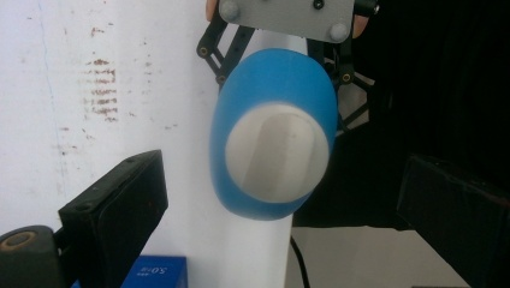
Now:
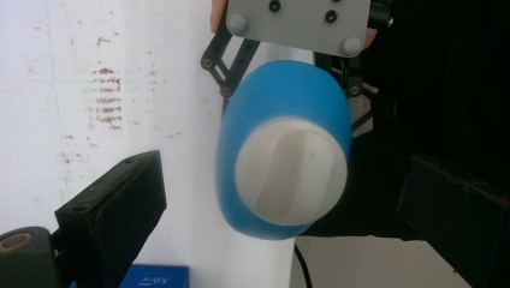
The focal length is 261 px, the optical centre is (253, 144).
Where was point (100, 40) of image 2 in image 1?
[94, 30]
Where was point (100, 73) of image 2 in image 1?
[95, 64]
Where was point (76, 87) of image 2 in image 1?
[70, 78]
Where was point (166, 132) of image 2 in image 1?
[162, 124]
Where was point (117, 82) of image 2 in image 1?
[112, 73]
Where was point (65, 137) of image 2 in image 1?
[60, 129]
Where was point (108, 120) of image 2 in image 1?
[104, 112]
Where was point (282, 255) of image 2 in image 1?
[278, 244]
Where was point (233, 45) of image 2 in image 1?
[229, 33]
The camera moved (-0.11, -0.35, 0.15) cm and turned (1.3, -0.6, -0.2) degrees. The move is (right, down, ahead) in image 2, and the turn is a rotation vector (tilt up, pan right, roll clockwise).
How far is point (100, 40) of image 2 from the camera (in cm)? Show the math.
In image 1: (94, 30)
Lens distortion: small
Without the rotation = (94, 30) rotated by (-1.3, 0.6, 0.2) degrees = (100, 37)
Parallax in y = 37 - 40 = -3 px, too small to triangulate
Depth: about 28.2 cm
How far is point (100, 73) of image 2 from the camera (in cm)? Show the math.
In image 1: (95, 64)
Lens distortion: small
Without the rotation = (95, 64) rotated by (-1.3, 0.6, 0.2) degrees = (100, 70)
Parallax in y = 70 - 73 = -3 px, too small to triangulate
Depth: about 28.9 cm
